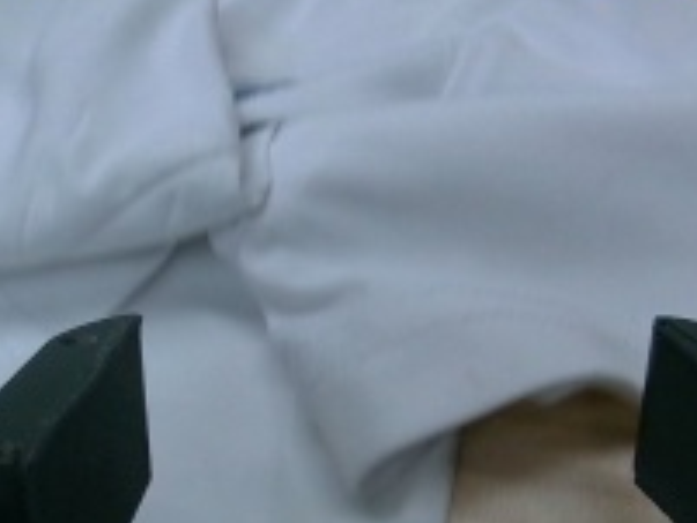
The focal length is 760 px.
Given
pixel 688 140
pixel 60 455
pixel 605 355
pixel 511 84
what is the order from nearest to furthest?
pixel 60 455 < pixel 605 355 < pixel 688 140 < pixel 511 84

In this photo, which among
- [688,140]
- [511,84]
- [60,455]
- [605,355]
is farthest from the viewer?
[511,84]

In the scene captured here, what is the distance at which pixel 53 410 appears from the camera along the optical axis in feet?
0.235

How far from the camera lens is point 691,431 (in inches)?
3.26

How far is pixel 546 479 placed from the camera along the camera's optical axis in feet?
0.398

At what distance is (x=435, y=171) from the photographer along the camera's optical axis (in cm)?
13.1

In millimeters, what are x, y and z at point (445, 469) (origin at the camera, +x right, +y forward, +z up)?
(15, 118, -33)

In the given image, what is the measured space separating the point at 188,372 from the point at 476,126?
0.067 m

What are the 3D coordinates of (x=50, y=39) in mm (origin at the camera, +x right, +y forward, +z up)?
(-68, 173, 50)

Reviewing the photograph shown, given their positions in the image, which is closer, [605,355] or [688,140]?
[605,355]

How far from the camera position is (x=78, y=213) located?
14.6cm

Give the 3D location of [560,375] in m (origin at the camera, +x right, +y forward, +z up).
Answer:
(0.030, 0.106, -0.016)

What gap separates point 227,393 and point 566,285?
0.201 ft

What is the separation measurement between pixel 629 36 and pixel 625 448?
95 millimetres

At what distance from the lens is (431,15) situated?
7.27 inches

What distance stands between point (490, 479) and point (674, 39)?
0.105 m

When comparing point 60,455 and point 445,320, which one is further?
point 445,320

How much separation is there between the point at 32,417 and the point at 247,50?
5.30 inches

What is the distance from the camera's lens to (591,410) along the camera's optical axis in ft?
0.383

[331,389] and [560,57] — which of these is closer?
[331,389]

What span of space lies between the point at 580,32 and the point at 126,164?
0.103 meters

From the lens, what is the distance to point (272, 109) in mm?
166

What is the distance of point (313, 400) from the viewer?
11.3 cm
